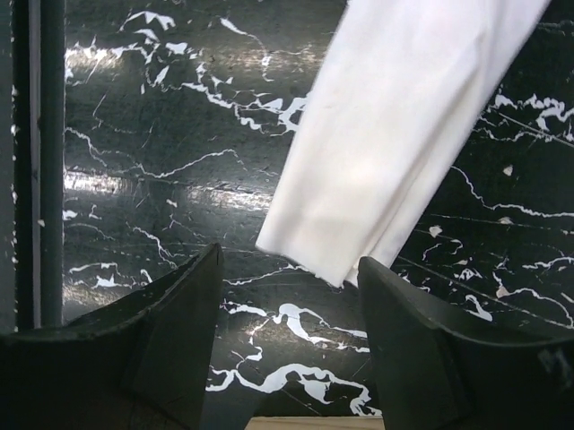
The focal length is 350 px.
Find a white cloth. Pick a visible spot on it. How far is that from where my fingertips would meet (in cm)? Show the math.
Where the fingertips would meet: pixel (286, 264), depth ≈ 14.9 cm
White cloth: pixel (409, 75), depth ≈ 17.9 cm
Ahead = object depth - fingertip depth = 17.9 - 14.9 = 3.0 cm
Right of the fingertips ≈ 6.3 cm
Down from the fingertips ≈ -9.3 cm
Straight-line distance = sqrt(ahead^2 + right^2 + down^2) = sqrt(3.0^2 + 6.3^2 + (-9.3)^2) = 11.6 cm
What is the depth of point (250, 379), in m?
0.235
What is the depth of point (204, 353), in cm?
12.6
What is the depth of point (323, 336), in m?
0.220
